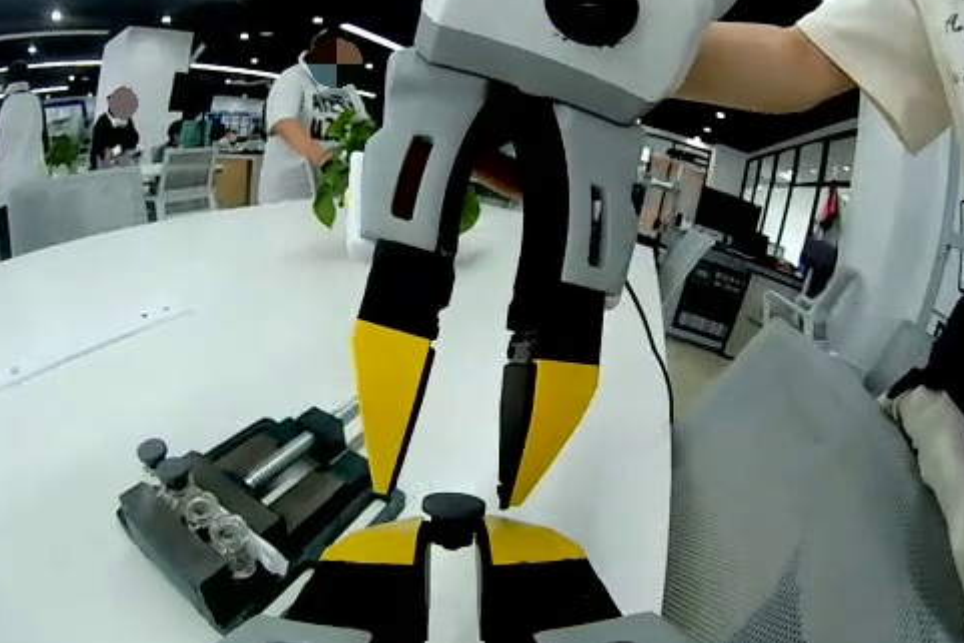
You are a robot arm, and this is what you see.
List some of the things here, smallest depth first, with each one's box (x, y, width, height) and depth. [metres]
1. small glass vial: [206, 509, 51, 72], 0.170 m
2. small glass vial: [156, 459, 34, 54], 0.176 m
3. small glass vial: [182, 485, 42, 54], 0.176 m
4. small glass vial: [136, 439, 32, 52], 0.183 m
5. green potted plant: [313, 110, 168, 122], 0.718 m
6. white office chair: [156, 146, 62, 74], 2.430 m
7. computer monitor: [693, 186, 69, 54], 2.537 m
8. computer monitor: [168, 72, 48, 48], 2.763 m

